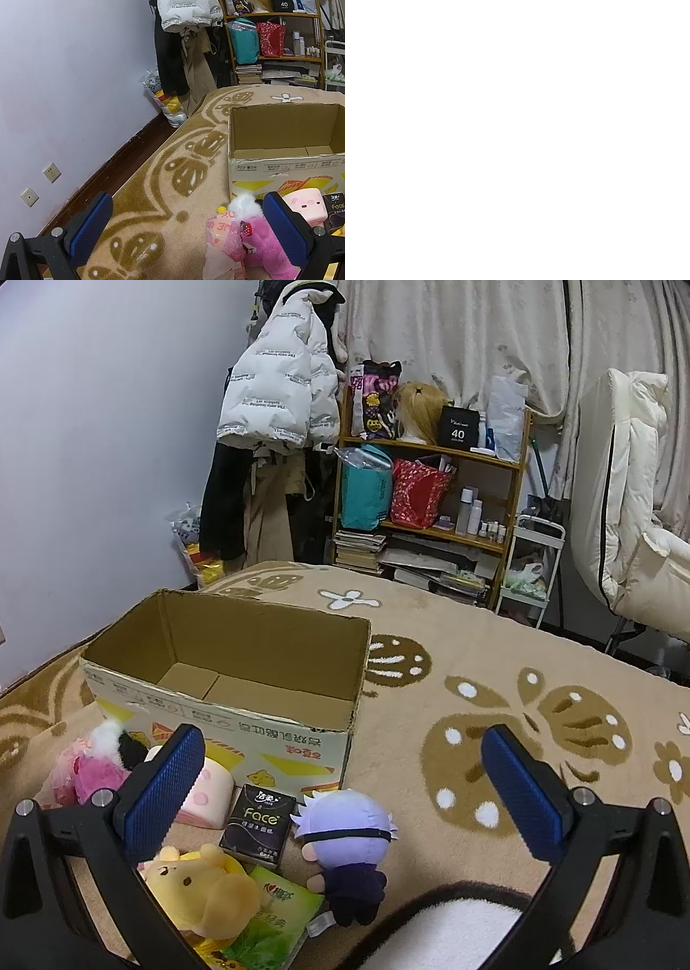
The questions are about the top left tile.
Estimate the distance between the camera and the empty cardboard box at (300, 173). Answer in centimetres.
19.0 cm.

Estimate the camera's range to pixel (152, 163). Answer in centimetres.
43.6 cm.

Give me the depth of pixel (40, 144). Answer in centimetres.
76.5 cm.

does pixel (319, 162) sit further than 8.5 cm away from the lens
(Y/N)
Y.

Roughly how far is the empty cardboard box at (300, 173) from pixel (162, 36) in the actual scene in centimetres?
112.7 cm.

